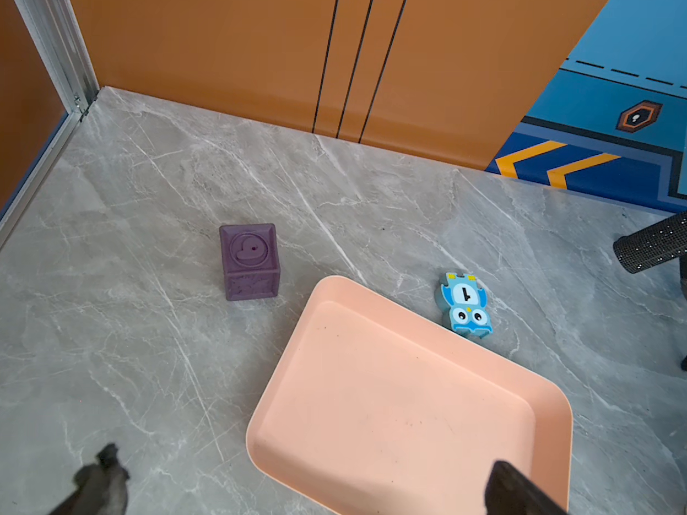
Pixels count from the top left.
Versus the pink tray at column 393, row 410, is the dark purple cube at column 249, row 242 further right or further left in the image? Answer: Left.
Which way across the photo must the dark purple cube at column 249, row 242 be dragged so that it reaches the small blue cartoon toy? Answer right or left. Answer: Right.
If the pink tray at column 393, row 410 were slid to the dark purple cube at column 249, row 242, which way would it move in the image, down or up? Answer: Up.
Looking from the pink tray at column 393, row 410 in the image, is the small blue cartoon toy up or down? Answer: Up.
